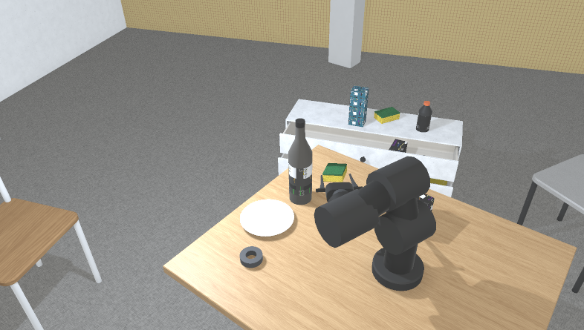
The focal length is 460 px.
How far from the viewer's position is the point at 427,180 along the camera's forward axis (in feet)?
3.722

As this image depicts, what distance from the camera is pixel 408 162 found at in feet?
3.741

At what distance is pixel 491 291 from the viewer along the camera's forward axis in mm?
1238

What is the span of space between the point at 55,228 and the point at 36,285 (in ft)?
1.767

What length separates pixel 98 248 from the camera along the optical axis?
259.1cm

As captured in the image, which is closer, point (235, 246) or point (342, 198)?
point (342, 198)

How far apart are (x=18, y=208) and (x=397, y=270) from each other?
183.9 cm

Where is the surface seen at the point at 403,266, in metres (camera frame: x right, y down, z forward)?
(0.295, 0.269, 1.225)

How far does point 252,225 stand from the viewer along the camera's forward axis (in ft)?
4.742

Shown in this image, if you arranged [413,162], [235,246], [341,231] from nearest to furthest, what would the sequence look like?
[341,231], [413,162], [235,246]

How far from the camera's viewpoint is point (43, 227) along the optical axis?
6.787 ft

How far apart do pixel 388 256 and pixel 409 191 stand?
22.1cm

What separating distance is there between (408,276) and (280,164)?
127.4 centimetres

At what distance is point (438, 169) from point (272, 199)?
1.009 metres

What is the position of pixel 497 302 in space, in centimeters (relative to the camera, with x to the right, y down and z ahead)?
(53.4, 35.9, 120.9)

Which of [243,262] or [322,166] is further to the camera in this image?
[322,166]

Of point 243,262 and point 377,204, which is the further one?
point 243,262

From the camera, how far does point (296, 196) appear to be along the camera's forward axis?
1.513m

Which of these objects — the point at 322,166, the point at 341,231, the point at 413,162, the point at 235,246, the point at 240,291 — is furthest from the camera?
the point at 322,166

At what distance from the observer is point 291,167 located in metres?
1.454

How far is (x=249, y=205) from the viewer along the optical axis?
1511 mm

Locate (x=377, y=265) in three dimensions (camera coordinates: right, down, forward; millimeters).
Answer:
(233, 277, 1270)

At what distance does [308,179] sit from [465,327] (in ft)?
2.013
